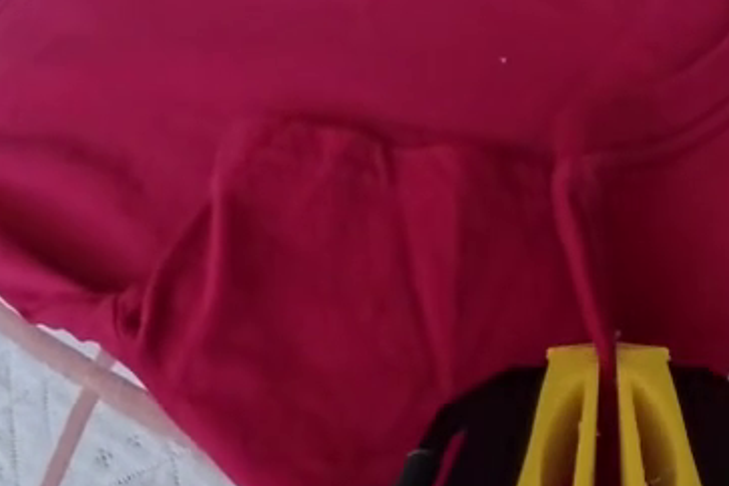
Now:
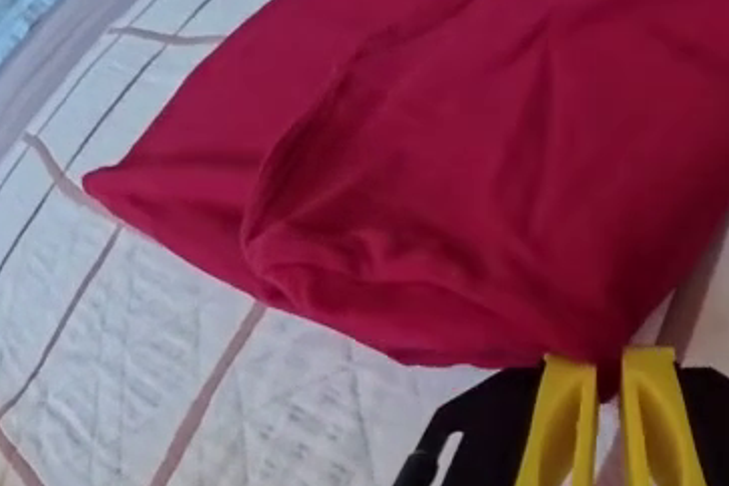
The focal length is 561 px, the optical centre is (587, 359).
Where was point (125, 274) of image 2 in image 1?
out of view
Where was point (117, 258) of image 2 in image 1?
out of view
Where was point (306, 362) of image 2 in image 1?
out of view
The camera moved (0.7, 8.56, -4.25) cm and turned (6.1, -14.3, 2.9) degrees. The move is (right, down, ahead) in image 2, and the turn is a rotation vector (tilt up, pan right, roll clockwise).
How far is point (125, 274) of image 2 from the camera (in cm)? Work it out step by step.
Same point in image 1: out of view, so can't triangulate
Depth by eye ≈ 30.1 cm
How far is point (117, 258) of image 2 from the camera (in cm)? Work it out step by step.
Same point in image 1: out of view, so can't triangulate
Depth by eye ≈ 31.0 cm
